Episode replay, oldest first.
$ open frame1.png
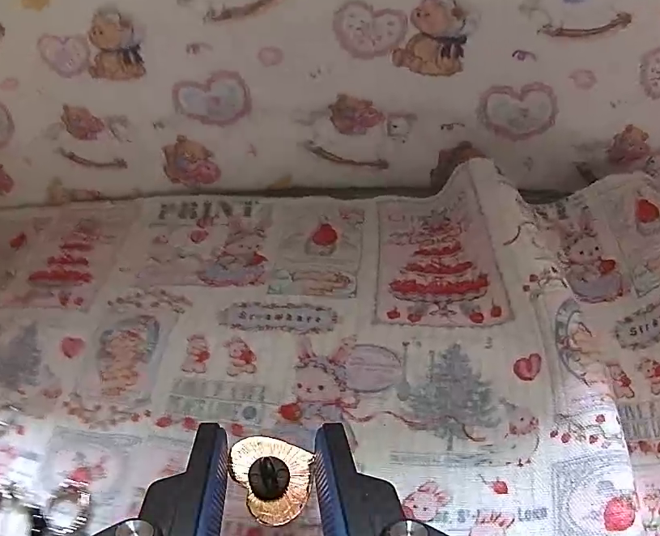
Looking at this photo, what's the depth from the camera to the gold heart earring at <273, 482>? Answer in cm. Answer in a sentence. From where the picture was taken, the gold heart earring at <273, 482> is about 11.6 cm away.
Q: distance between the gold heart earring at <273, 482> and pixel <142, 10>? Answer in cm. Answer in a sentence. The segment joining the gold heart earring at <273, 482> and pixel <142, 10> has a length of 18.1 cm.
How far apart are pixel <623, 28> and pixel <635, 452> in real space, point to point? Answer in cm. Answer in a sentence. The distance of pixel <623, 28> from pixel <635, 452> is about 16.0 cm.
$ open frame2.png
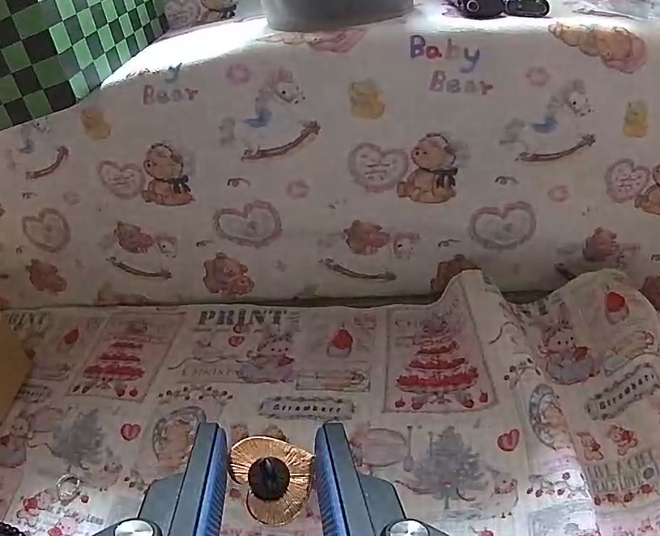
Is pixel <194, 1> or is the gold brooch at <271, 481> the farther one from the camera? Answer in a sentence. Of pixel <194, 1> and the gold brooch at <271, 481>, the one with the larger depth is pixel <194, 1>.
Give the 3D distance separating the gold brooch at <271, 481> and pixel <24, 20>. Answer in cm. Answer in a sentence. The straight-line distance between the gold brooch at <271, 481> and pixel <24, 20> is 20.6 cm.
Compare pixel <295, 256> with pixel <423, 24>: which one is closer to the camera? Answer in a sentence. Measured from the camera, the closer of pixel <295, 256> and pixel <423, 24> is pixel <423, 24>.
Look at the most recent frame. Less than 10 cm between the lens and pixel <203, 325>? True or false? False
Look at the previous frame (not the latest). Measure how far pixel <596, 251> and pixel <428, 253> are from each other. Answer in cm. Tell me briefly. Straight-line distance, pixel <596, 251> to pixel <428, 253>: 7.7 cm.
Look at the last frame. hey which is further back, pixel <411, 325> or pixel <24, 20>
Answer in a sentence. As for pixel <411, 325> and pixel <24, 20>, the farther away is pixel <411, 325>.
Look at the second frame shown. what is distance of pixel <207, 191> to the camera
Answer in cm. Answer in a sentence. The distance between the lens and pixel <207, 191> is 24.8 cm.
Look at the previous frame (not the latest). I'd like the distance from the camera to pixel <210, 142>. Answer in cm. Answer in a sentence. Pixel <210, 142> lies at roughly 22.7 cm from the camera.
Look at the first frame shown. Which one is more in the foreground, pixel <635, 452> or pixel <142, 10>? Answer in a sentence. From the camera's viewpoint, the closer of pixel <635, 452> and pixel <142, 10> is pixel <635, 452>.
